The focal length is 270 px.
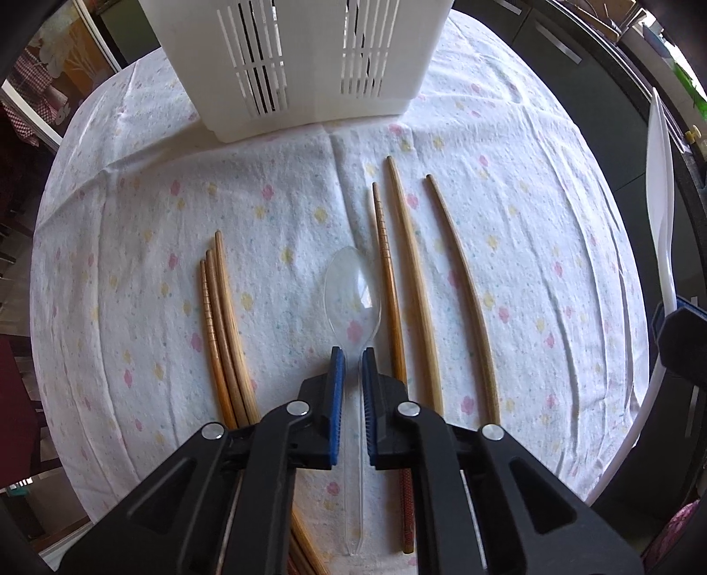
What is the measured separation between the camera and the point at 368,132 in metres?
0.149

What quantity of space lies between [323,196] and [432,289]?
7.8cm

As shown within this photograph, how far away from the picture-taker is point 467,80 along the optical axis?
17.3 cm

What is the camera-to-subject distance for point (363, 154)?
148 mm

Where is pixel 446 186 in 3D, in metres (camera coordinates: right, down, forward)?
(0.059, -0.063, 0.152)

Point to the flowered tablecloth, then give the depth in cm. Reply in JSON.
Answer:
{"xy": [132, 288], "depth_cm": 13.0}

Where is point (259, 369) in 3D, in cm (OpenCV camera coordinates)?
(-4.7, 4.0, 12.9)

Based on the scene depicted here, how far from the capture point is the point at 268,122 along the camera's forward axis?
0.139 m

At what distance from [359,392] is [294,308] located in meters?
0.053

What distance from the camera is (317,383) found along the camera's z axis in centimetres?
9.8

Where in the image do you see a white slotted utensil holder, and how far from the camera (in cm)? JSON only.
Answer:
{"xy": [300, 58], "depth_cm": 9.6}

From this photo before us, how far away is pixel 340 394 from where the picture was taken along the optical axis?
9.3 centimetres

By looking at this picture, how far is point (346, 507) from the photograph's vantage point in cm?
11.8

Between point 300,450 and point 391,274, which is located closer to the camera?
point 300,450

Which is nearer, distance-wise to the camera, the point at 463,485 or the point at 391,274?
the point at 463,485

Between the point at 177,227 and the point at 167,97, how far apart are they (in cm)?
14.7

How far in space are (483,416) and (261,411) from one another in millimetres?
123

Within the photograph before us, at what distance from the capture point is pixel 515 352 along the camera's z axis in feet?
0.451

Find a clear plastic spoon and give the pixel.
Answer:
(353, 291)

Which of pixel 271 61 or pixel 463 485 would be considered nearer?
pixel 463 485
